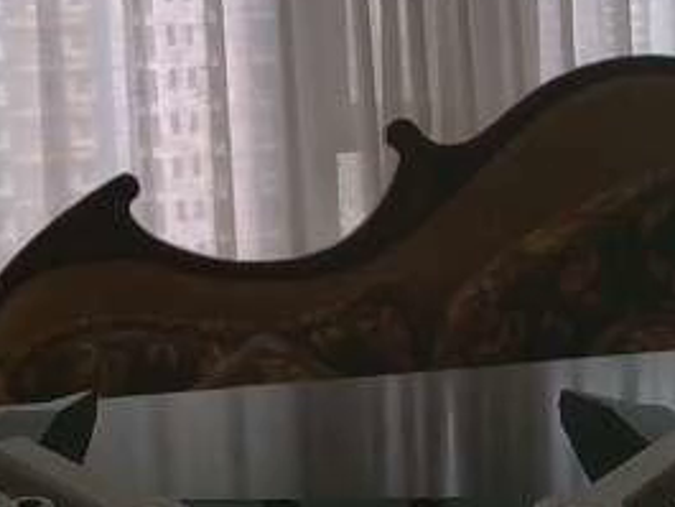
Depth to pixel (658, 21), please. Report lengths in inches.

approx. 107.1 in

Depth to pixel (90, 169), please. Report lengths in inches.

approx. 95.6 in

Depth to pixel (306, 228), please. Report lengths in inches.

approx. 101.1 in

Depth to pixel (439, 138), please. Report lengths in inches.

approx. 103.2 in

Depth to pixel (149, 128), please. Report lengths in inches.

approx. 96.7 in

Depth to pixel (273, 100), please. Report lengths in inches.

approx. 98.9 in

